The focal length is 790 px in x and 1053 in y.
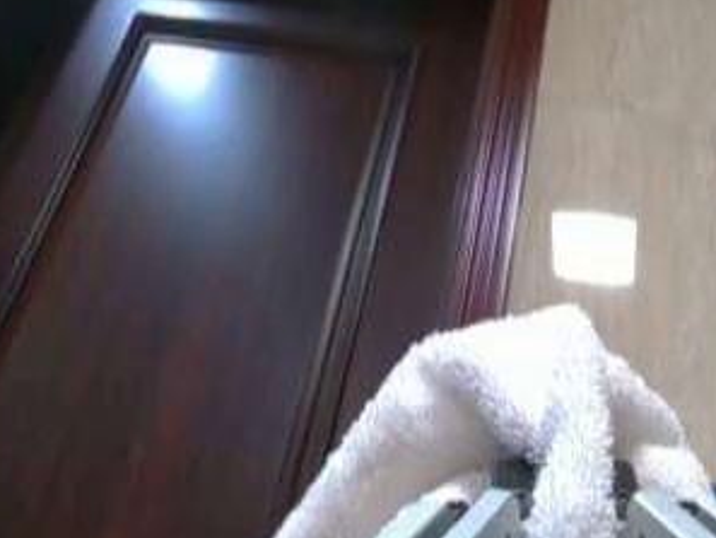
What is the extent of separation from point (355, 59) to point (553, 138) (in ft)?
1.20

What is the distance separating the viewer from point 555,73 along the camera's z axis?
932mm

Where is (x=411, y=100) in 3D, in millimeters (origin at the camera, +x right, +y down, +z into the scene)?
(76, -176, 1096)

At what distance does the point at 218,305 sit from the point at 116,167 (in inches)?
9.68

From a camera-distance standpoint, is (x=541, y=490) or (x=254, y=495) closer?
(x=541, y=490)

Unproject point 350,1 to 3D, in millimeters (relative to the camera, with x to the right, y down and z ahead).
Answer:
(-7, -305, 1207)

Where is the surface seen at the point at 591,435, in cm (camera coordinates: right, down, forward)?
(6.0, 3.2, 19.7)

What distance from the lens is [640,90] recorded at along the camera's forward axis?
35.12 inches

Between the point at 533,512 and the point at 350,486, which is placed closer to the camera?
the point at 533,512

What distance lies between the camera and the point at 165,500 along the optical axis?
3.007ft

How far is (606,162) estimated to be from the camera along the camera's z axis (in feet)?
2.82

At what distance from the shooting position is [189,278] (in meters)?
1.04

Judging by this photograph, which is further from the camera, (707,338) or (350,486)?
(707,338)

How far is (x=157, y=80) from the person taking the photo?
121.1cm

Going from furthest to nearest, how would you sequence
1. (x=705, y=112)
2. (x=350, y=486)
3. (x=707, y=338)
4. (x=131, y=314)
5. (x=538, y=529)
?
(x=131, y=314) → (x=705, y=112) → (x=707, y=338) → (x=350, y=486) → (x=538, y=529)

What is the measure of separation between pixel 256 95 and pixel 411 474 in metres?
0.97

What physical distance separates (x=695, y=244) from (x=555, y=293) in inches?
6.21

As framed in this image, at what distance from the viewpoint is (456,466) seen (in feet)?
0.74

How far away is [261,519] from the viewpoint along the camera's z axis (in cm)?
87.8

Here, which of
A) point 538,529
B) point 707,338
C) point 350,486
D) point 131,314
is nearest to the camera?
point 538,529

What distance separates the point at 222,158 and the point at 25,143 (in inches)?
11.36

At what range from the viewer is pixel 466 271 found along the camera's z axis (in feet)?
2.69

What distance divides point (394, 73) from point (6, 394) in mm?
565
